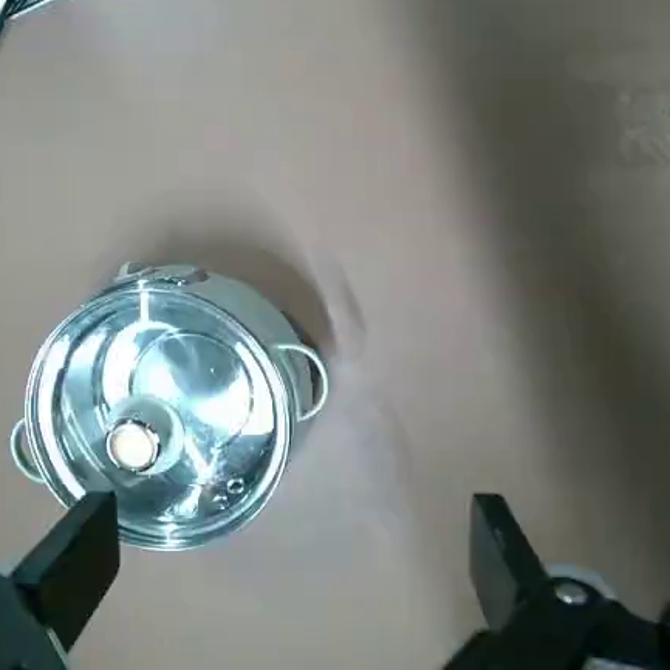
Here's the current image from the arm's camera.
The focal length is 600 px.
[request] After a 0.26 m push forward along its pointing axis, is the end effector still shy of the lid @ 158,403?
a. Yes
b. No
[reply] a.
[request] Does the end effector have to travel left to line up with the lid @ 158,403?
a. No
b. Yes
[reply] b.
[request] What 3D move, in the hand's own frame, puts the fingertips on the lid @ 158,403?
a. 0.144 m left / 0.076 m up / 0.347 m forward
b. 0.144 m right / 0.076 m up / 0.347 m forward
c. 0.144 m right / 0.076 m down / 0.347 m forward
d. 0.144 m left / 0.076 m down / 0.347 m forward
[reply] d.
